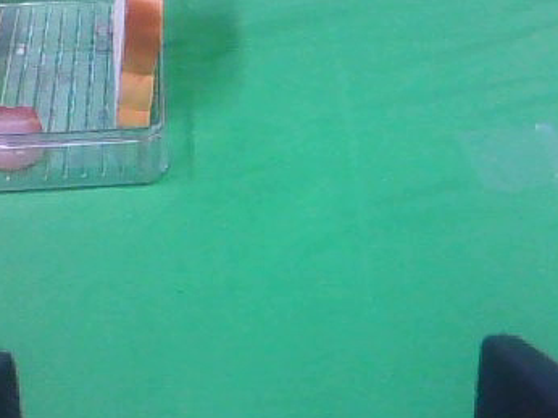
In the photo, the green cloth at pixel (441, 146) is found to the right of the gripper.
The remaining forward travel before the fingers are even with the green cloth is 14 inches.
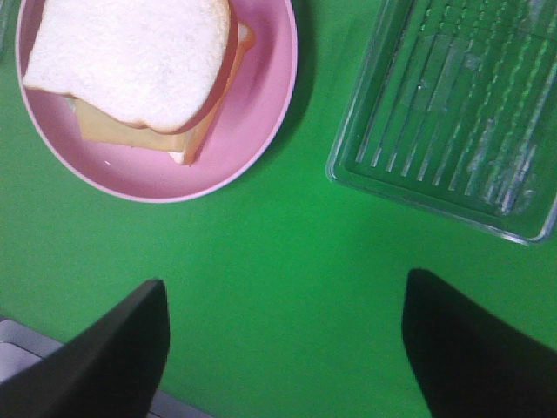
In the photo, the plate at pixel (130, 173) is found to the left of the gripper.
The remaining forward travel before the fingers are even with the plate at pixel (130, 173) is 9 inches.
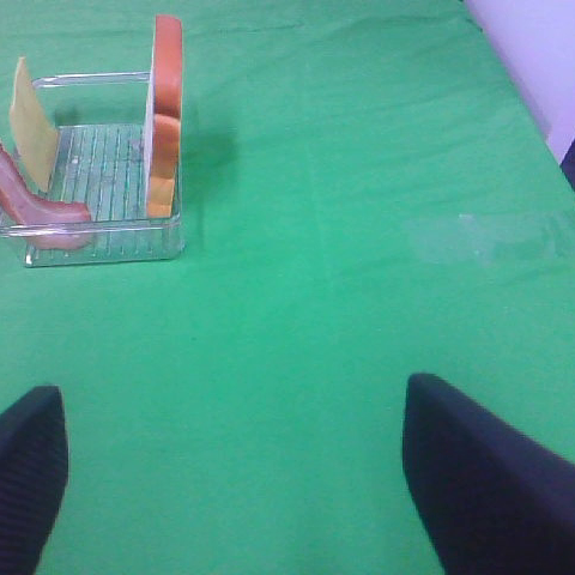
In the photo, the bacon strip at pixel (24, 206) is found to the left of the gripper.
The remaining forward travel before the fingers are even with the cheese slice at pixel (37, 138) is 17 inches.
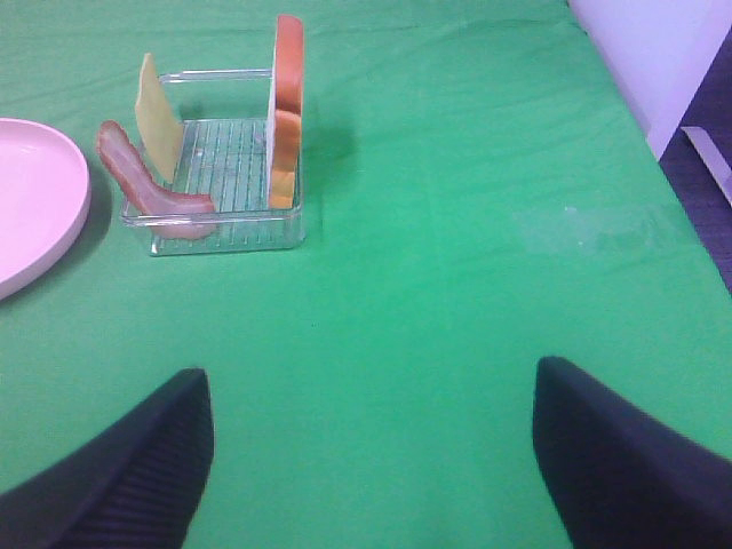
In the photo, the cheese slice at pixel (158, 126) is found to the left of the gripper.
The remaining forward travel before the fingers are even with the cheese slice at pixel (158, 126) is 16 inches.
